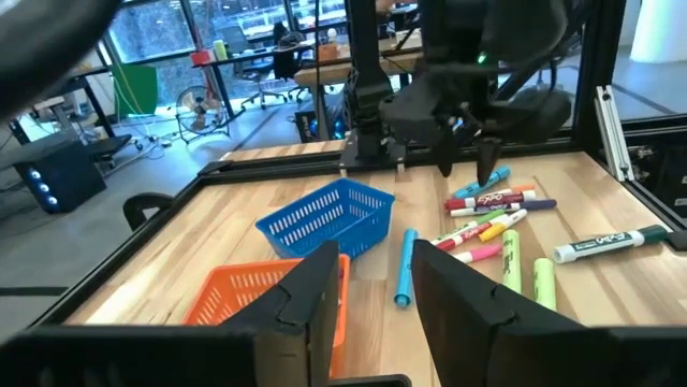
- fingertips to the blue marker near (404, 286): 27.0 centimetres
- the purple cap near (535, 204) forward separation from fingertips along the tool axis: 33.3 centimetres
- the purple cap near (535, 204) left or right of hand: right
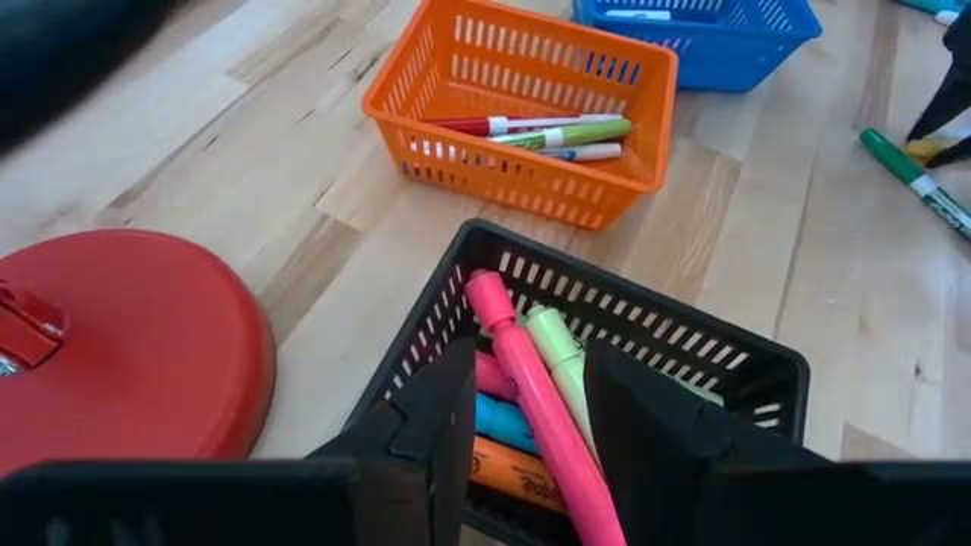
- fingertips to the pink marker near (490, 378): 11.1 centimetres
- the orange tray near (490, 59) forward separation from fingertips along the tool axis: 24.8 centimetres
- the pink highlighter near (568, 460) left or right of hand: right
